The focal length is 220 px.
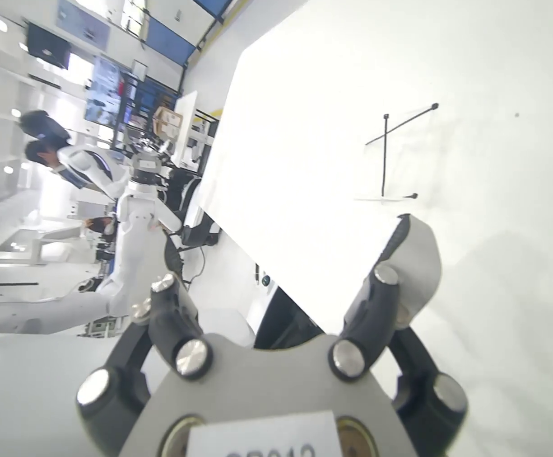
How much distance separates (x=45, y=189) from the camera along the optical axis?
14.372 ft

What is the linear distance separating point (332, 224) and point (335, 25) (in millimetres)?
372

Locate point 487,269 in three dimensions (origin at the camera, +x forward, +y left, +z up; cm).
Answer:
(17.3, -18.0, -3.4)

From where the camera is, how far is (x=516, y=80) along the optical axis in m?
0.17

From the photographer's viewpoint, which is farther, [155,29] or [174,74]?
[174,74]

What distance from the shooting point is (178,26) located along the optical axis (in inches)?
134.34

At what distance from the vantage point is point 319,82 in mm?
364

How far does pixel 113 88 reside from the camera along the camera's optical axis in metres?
4.01

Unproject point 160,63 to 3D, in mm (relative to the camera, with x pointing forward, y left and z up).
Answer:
(4275, 2558, 3652)

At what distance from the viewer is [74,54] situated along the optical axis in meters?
3.76

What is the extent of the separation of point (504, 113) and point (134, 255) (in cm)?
79.8

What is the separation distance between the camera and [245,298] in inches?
66.36

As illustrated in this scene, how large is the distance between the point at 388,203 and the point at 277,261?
0.21 metres

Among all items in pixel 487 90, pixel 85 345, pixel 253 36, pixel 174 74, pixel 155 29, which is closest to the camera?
pixel 487 90

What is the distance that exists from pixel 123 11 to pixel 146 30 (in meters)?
0.45

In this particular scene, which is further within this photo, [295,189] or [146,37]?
[146,37]

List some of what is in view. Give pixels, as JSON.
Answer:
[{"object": "zip ties", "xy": [384, 134]}]

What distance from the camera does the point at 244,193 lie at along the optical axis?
1.705ft
